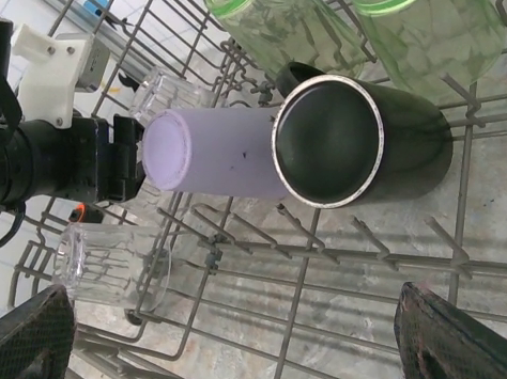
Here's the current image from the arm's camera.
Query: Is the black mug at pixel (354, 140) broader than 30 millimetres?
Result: yes
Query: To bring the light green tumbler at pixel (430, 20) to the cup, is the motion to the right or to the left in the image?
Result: left
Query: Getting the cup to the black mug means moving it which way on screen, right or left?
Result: right
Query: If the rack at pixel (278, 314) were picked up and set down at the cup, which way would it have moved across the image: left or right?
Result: left
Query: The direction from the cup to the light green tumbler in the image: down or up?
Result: up
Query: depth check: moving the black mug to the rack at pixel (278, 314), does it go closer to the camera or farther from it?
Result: farther
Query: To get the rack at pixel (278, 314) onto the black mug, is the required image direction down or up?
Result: up
